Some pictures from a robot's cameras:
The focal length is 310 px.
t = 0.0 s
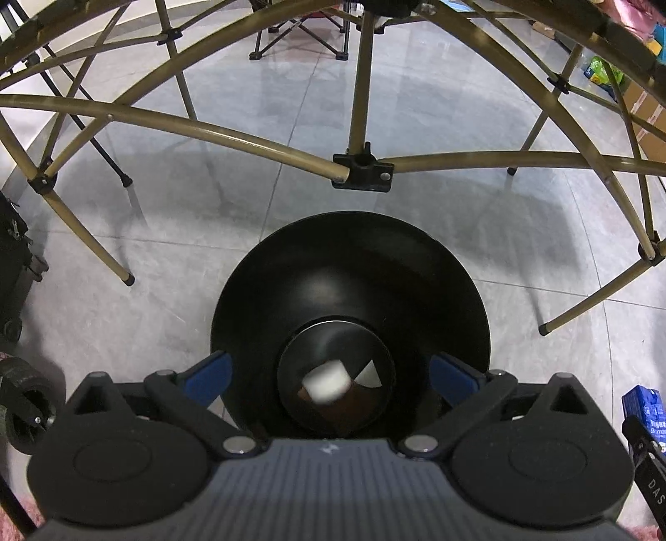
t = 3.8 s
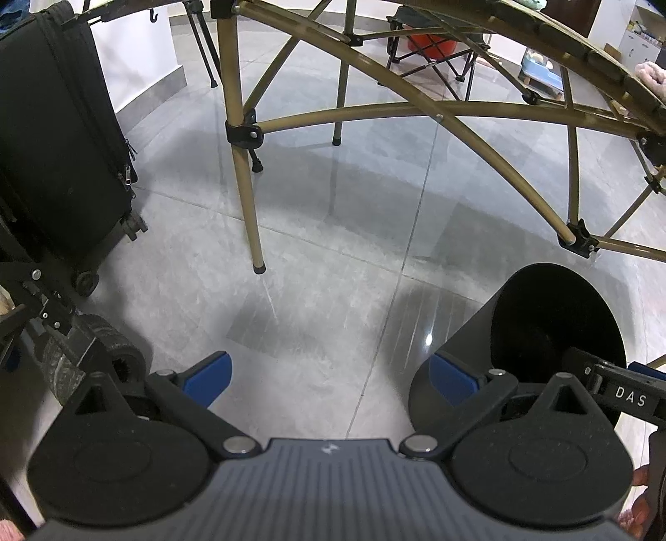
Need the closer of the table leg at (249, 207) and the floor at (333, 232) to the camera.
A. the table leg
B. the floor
A
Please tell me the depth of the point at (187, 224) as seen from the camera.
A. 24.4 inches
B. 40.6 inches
A
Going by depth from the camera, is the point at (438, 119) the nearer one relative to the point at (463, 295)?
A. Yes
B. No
A
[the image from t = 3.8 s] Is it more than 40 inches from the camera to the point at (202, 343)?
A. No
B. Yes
A
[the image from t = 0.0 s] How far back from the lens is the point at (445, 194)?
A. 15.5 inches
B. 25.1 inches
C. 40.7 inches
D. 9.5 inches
B
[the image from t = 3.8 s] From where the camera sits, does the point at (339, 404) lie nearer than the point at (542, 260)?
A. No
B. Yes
B
